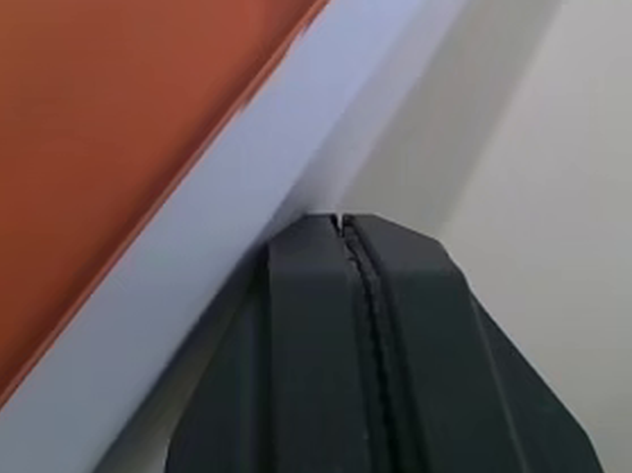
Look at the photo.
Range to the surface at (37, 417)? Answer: 7.3 centimeters, roughly.
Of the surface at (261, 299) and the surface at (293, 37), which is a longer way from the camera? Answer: Looks like the surface at (293, 37).
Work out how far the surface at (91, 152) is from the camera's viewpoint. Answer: I'd say 8.6 centimeters.
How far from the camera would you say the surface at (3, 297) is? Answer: About 7.7 centimeters from the camera.
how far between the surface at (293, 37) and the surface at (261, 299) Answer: Somewhere around 3.4 centimeters.
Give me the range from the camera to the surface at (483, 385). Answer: Maybe 6.7 centimeters.
